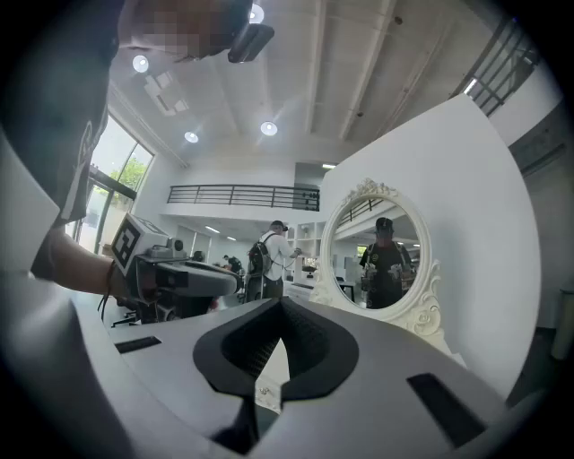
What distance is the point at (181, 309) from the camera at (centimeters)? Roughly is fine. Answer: 15
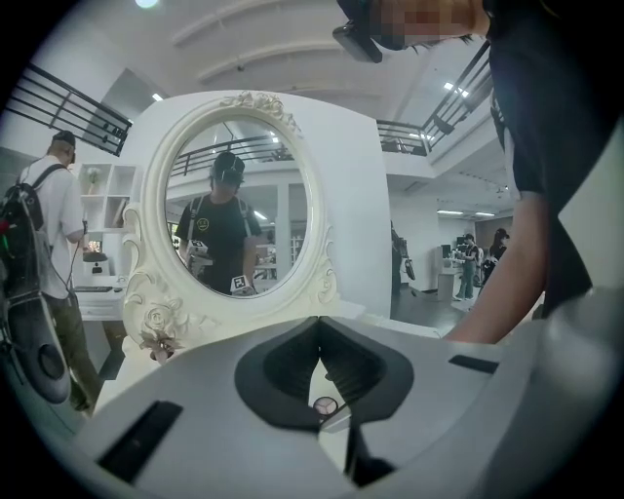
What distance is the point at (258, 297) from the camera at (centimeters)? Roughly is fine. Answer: 41
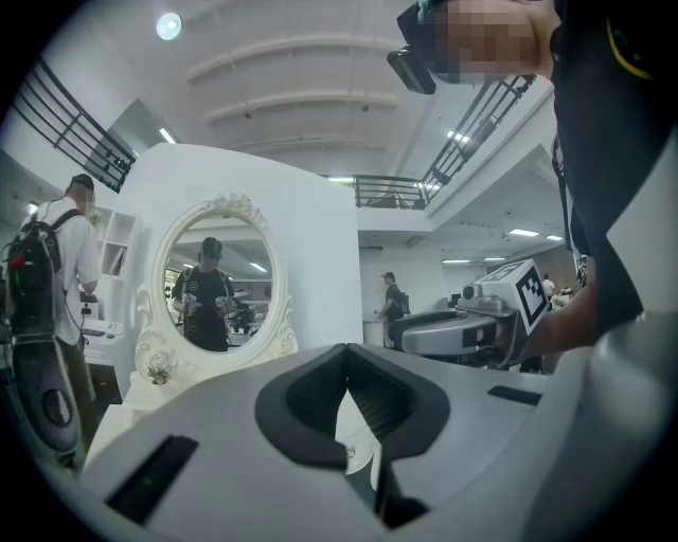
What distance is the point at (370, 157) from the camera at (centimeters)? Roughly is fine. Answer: 375
